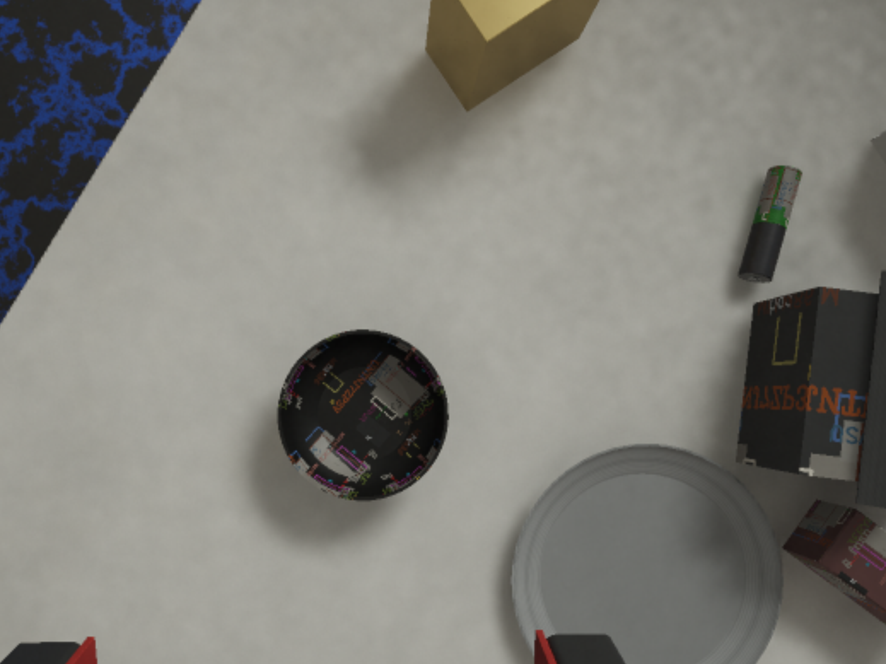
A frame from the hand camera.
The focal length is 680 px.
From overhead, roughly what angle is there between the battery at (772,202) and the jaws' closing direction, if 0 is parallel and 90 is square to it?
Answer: Roughly 73°.
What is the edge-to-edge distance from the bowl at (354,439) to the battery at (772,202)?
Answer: Roughly 0.188m.
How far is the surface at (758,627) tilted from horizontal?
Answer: Roughly 29°.
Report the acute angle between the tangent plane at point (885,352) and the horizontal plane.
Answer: Roughly 46°.
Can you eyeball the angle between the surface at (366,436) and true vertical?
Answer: Roughly 90°.
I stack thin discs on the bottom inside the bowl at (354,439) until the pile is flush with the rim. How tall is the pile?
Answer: Roughly 0.027m.
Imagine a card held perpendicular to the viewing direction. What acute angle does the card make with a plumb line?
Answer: Roughly 83°.
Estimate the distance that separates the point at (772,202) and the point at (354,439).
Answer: Roughly 0.276m.
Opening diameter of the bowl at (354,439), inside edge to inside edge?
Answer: Roughly 0.088m.
